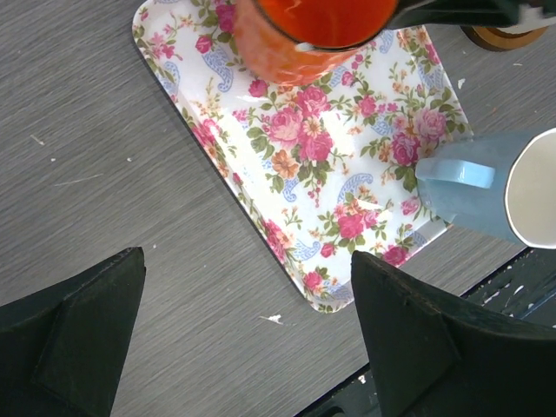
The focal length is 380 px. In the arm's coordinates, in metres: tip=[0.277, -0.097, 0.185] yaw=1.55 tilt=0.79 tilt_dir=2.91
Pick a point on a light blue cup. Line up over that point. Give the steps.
Light blue cup: at (535, 171)
Where the gripper would land: (206, 210)
Error right in the image ≈ 0.232 m
Error up in the image ≈ 0.033 m
Image right, in the arm's axes = (cos(yaw), sin(yaw)) = (cos(1.55), sin(1.55)) = (0.021, 1.000)
Image up, in the arm's axes = (-sin(yaw), cos(yaw)) = (-1.000, 0.021)
Move = error right × image right + error up × image up = 0.232 × (0.021, 1.000) + 0.033 × (-1.000, 0.021) = (-0.028, 0.233) m
Goal = tip + move = (0.277, -0.097) + (-0.028, 0.233) = (0.249, 0.136) m
Distance to move = √((-0.028)² + 0.233²) = 0.235 m
Lined up to begin with (within 0.02 m)? 0.235 ≥ 0.02, so no
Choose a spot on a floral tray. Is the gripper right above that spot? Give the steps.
Floral tray: at (315, 147)
Where the gripper would land: (206, 210)
Error right in the image ≈ 0.094 m
Error up in the image ≈ 0.053 m
Image right, in the arm's axes = (cos(yaw), sin(yaw)) = (cos(1.55), sin(1.55)) = (0.021, 1.000)
Image up, in the arm's axes = (-sin(yaw), cos(yaw)) = (-1.000, 0.021)
Move = error right × image right + error up × image up = 0.094 × (0.021, 1.000) + 0.053 × (-1.000, 0.021) = (-0.051, 0.095) m
Goal = tip + move = (0.277, -0.097) + (-0.051, 0.095) = (0.226, -0.002) m
Distance to move = √((-0.051)² + 0.095²) = 0.108 m
Lined up (within 0.02 m)? 0.108 ≥ 0.02, so no
